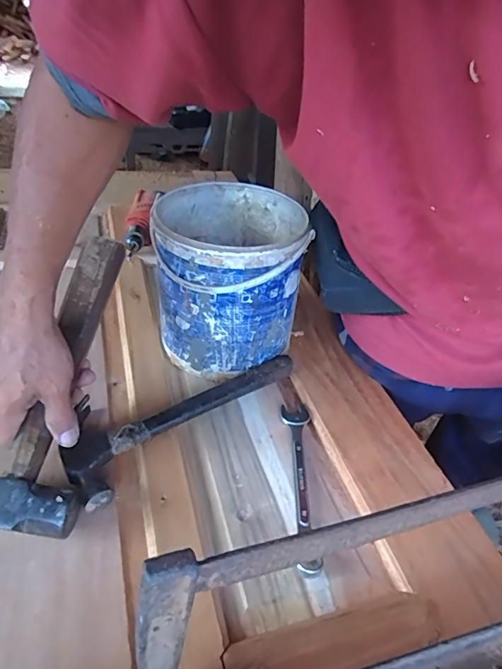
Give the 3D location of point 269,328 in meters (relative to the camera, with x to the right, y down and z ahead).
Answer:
(0.022, -0.007, 0.536)

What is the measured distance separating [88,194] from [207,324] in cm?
18.7

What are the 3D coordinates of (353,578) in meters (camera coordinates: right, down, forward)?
(0.090, 0.212, 0.398)

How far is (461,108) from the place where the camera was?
226 mm

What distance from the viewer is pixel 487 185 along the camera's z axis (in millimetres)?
265

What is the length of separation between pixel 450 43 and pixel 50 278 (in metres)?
0.326

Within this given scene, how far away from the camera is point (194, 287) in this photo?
482mm

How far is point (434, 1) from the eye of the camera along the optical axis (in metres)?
0.194

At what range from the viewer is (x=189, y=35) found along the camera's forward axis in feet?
0.814

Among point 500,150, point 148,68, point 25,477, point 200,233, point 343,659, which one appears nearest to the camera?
point 500,150

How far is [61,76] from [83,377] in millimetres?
265

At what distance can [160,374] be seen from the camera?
0.564m

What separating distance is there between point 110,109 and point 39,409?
261 mm

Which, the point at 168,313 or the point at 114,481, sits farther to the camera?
the point at 168,313

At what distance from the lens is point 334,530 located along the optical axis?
27.2cm

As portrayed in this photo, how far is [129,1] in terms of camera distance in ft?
0.809

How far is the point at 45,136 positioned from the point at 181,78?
0.147 metres

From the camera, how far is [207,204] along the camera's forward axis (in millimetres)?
599

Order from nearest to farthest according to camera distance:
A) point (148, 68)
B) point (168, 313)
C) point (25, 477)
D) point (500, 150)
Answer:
point (500, 150) < point (148, 68) < point (25, 477) < point (168, 313)

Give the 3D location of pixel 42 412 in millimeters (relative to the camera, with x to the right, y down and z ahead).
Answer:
(-188, 71, 413)

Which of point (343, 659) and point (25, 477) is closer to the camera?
point (343, 659)

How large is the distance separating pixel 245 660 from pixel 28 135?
0.433m

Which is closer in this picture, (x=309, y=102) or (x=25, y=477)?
(x=309, y=102)
